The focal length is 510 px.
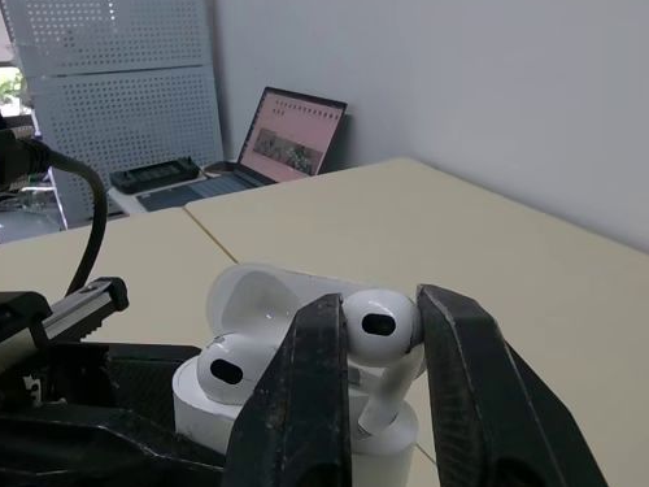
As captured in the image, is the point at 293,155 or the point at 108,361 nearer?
the point at 108,361

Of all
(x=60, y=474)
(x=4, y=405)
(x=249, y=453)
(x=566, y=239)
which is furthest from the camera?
(x=566, y=239)

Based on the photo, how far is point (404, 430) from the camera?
0.104 meters

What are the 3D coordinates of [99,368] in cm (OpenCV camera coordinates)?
(-6.2, 3.4, 14.0)

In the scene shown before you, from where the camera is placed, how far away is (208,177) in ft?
4.214

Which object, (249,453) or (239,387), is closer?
(249,453)

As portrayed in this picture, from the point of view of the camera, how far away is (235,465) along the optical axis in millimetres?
60

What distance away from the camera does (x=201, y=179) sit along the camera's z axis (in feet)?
4.155

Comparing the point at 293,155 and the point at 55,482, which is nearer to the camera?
the point at 55,482

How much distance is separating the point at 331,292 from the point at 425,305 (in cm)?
2.1

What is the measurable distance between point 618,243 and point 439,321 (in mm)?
634

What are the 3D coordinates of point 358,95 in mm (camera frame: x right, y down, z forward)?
(68, -292, 1001)

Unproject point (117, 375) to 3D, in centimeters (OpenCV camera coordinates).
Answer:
(-5.6, 3.6, 13.7)

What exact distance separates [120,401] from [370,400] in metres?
0.077

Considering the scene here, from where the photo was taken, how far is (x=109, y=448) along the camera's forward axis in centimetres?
9.6

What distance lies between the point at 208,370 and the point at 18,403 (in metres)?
0.063

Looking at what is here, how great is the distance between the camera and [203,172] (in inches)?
51.28

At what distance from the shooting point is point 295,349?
0.246 ft

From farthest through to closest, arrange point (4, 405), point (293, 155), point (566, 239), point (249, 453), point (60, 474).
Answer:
1. point (293, 155)
2. point (566, 239)
3. point (4, 405)
4. point (60, 474)
5. point (249, 453)

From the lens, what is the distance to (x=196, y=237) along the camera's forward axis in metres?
0.638

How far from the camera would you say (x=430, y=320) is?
0.289 feet

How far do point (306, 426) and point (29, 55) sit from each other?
4.972ft
